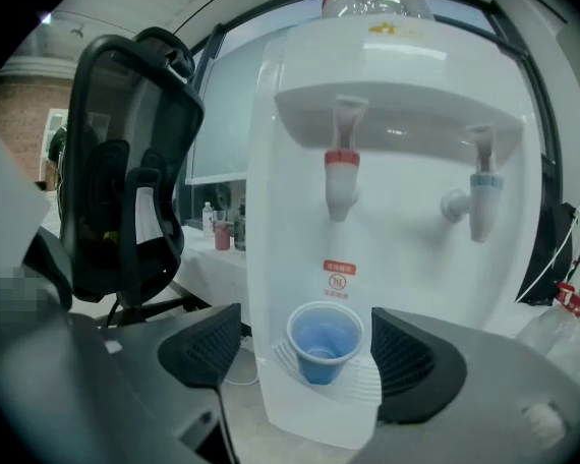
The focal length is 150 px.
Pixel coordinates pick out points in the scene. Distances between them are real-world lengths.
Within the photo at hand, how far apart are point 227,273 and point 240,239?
0.621 feet

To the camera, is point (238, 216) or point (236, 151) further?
point (236, 151)

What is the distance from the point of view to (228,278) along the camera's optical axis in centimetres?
62.9

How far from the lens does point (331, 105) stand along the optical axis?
0.107m

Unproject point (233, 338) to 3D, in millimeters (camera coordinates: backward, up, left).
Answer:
(-76, -60, 33)

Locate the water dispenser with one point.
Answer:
[385, 181]

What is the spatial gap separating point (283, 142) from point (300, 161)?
0.023 meters

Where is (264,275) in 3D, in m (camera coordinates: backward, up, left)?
(-0.148, -0.042, 0.026)

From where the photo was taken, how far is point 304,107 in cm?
11.7

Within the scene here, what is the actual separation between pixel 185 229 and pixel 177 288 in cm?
46.5

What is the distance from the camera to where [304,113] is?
0.122 metres

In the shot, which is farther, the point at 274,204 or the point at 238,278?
the point at 238,278

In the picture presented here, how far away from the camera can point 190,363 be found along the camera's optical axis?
45 mm

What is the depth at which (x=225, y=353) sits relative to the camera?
0.067 metres

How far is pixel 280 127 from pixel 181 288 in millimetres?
1124

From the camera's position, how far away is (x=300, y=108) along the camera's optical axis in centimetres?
11.8

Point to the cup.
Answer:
(324, 341)

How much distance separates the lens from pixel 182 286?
85.8 centimetres
